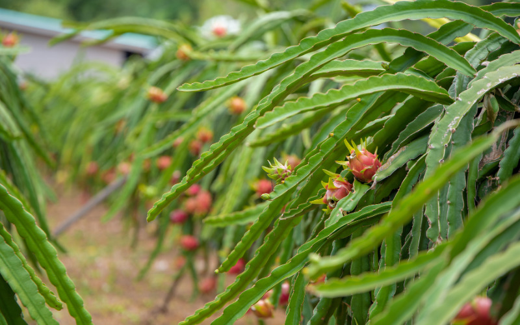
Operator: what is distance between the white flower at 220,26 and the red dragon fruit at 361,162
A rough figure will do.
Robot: 7 feet.
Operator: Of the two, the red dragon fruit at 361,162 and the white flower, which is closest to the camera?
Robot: The red dragon fruit.
